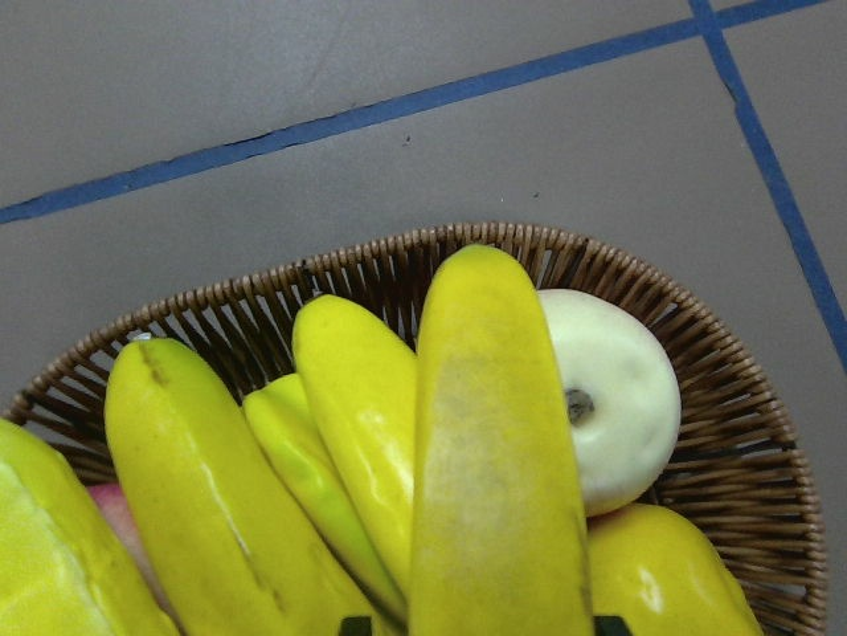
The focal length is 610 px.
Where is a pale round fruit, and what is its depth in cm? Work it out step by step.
Pixel: (618, 378)
Edge pixels: (599, 298), (642, 494)
Span in pixels = √((642 - 599)² + (494 - 298)²) = 201 px
True span ≈ 6.3 cm
Distance = focal length · true span / span in pixels = 610 · 6.3 / 201 = 19.1 cm
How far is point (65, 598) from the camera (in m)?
0.145
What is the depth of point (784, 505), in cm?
22.2
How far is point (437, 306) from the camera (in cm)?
16.5
